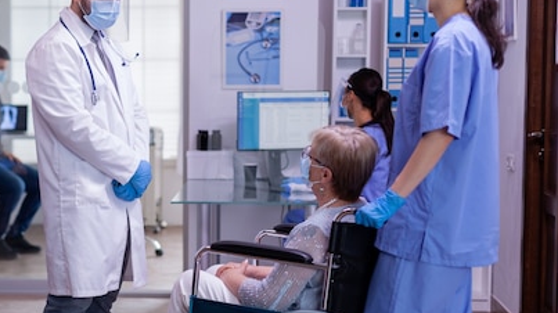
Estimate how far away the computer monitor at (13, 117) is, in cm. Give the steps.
Edges: (14, 104), (14, 134)
Actual size ≈ 14.9 cm
Size in the image = 134 - 104 = 30 px
Focal length ≈ 1220 px
Depth = focal length · actual size / size in the image = 1220 · 14.9 / 30 = 605.9 cm
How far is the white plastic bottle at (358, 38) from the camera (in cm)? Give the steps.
Edges: (358, 22), (357, 54)
Actual size ≈ 15.8 cm
Size in the image = √((358 - 357)² + (54 - 22)²) = 32 px
Depth = focal length · actual size / size in the image = 1220 · 15.8 / 32 = 602.4 cm
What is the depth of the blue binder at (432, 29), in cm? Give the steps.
Edges: (430, 14), (428, 42)
Actual size ≈ 14.0 cm
Size in the image = √((430 - 428)² + (42 - 14)²) = 28 px
Depth = focal length · actual size / size in the image = 1220 · 14.0 / 28 = 610.0 cm
